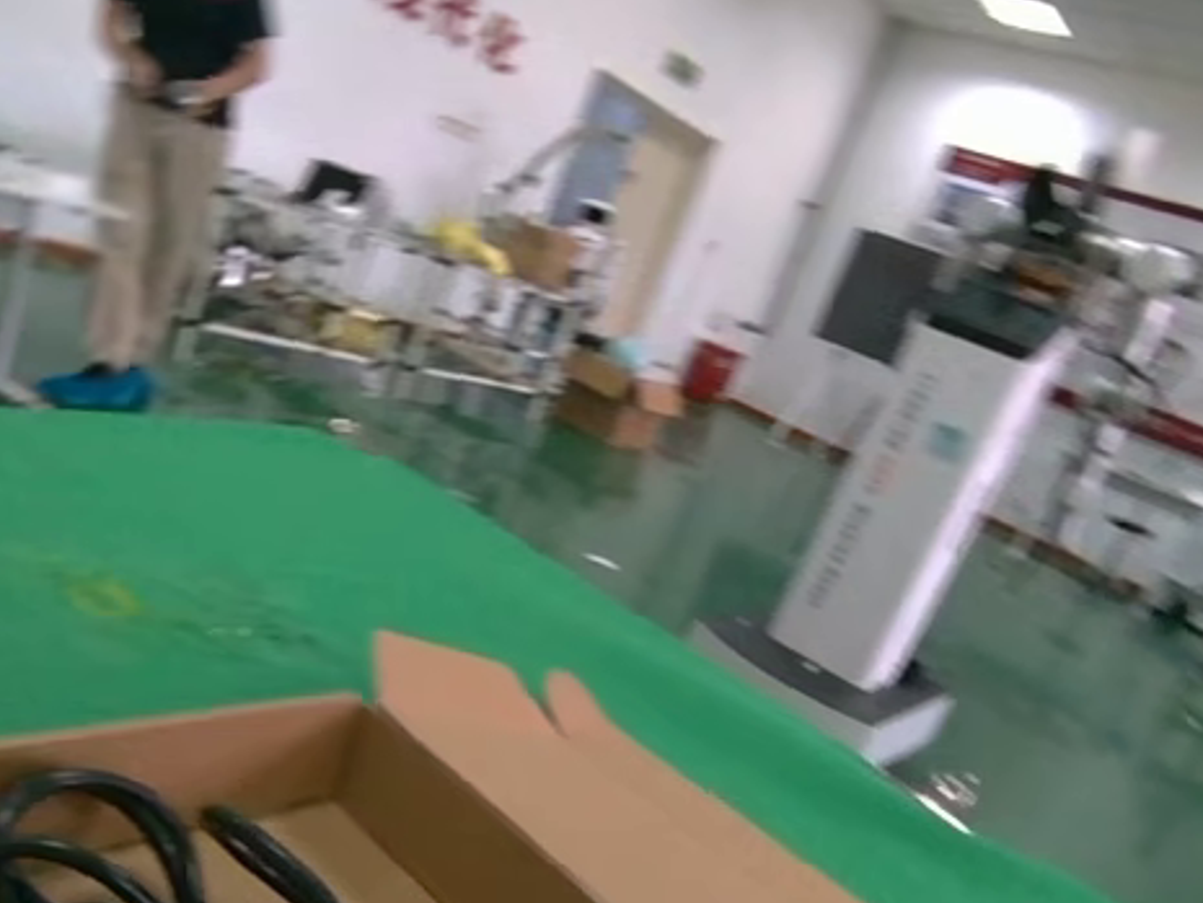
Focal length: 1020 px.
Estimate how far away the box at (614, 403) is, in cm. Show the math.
Real size ≈ 60.0 cm
Edge pixels: (566, 382), (663, 425)
Size in pixels = √((663 − 566)² + (425 − 382)²) = 106 px
Depth = focal length × real size / size in pixels = 1020 × 60.0 / 106 = 577.4 cm
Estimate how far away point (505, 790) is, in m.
0.435
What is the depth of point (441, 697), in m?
0.501
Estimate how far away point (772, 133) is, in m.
6.580
